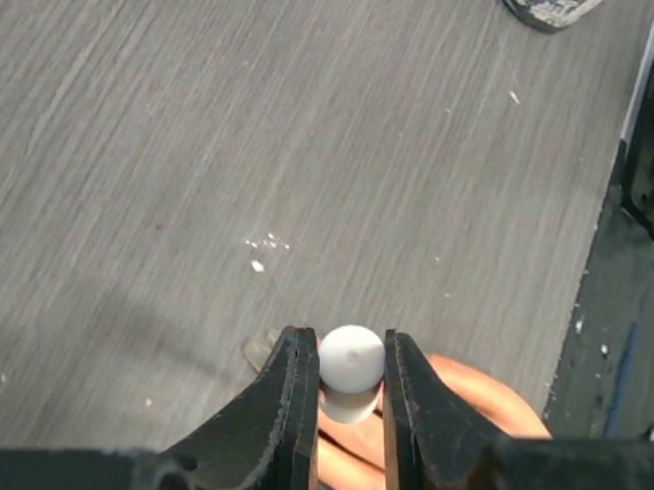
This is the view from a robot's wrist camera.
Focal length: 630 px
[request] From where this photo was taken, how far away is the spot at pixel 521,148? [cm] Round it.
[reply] 35 cm
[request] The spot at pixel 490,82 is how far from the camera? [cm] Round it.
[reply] 34 cm
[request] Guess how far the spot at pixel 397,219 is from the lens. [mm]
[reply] 296 mm
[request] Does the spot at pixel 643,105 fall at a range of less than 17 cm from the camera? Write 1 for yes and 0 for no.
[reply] 0
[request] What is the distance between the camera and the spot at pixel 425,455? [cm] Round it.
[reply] 8 cm
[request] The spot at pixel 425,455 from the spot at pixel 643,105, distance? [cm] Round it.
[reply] 42 cm
